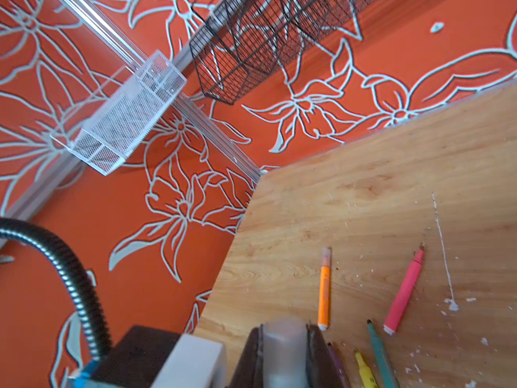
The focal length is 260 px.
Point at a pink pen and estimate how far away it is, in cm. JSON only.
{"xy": [415, 268], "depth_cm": 36.6}
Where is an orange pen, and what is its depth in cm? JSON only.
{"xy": [323, 312], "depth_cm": 42.4}
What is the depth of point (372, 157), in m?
0.58
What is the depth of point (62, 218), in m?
0.54
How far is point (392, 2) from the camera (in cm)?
45.2
